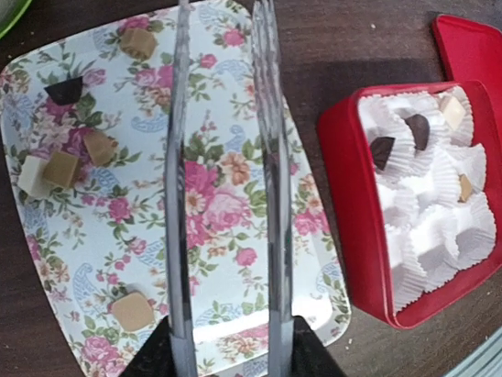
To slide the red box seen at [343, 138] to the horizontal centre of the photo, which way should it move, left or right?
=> left
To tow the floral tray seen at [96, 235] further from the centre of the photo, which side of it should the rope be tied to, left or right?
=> left
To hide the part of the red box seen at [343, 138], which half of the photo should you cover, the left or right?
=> right
